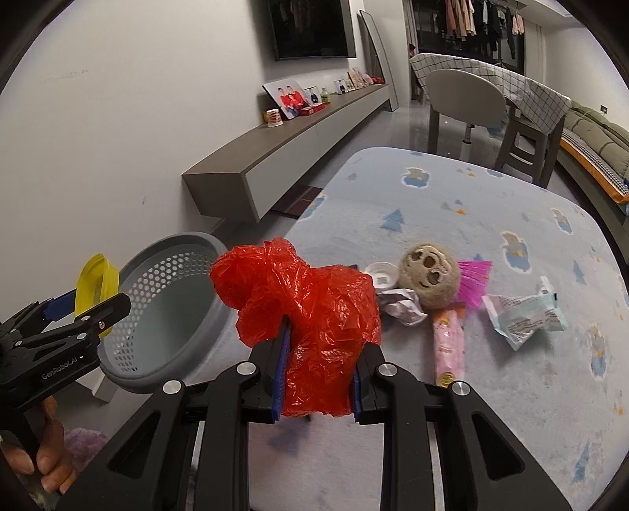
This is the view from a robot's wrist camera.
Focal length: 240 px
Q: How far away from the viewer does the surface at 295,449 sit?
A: 16.4 cm
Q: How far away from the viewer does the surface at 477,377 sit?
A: 17.9 cm
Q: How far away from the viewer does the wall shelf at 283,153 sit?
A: 83.4 cm
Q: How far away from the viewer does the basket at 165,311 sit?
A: 41.5 cm
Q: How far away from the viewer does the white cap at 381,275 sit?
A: 27.3 cm
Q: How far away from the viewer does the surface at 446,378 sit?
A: 16.7 cm
